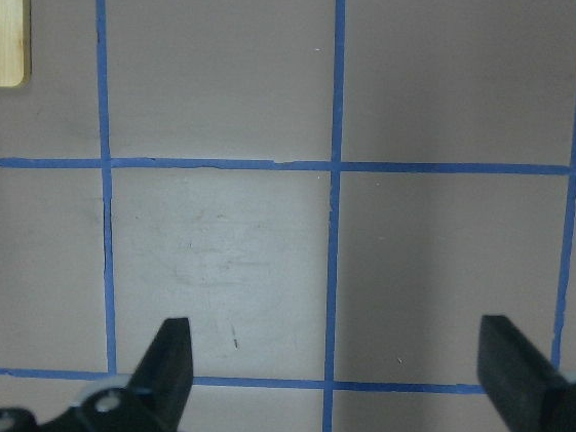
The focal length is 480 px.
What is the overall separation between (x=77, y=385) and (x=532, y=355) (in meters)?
0.543

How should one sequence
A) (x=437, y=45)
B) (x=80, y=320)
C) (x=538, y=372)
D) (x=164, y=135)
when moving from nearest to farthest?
(x=538, y=372)
(x=437, y=45)
(x=164, y=135)
(x=80, y=320)

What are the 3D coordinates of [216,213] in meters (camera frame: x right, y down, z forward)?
(-0.075, -0.002, 0.504)

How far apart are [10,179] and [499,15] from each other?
0.522 meters

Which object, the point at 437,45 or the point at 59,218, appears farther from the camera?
the point at 59,218

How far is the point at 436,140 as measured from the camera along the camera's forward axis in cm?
47.8

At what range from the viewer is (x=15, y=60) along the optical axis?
0.486 metres

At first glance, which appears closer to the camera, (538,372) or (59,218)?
(538,372)

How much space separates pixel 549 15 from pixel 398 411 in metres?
0.435

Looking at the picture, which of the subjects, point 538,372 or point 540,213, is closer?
point 538,372

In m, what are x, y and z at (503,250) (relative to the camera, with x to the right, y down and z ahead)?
(0.223, 0.036, 0.492)

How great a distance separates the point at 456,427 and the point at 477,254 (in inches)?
7.68

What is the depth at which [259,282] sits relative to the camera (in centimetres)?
51.3

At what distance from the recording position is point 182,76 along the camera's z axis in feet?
1.586

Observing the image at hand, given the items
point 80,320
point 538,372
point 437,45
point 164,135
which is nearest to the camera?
point 538,372

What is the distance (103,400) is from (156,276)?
0.433 m

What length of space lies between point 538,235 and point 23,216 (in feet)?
1.771

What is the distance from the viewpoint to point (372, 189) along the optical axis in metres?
0.490

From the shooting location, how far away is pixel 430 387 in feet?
1.705

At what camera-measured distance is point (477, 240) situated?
492 millimetres

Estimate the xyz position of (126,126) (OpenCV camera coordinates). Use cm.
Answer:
(-16.5, -9.2, 49.5)

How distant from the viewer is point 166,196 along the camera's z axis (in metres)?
0.504

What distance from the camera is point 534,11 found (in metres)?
0.454
